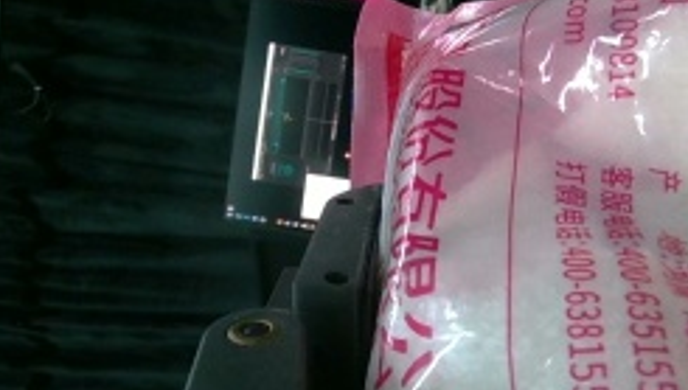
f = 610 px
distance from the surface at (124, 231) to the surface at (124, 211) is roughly 6 centimetres
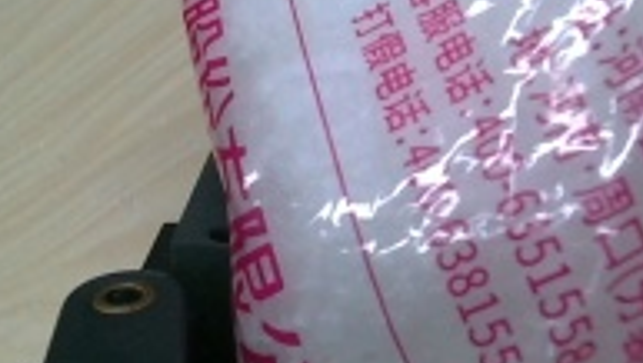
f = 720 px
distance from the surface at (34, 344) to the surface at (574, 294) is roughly 15 centimetres
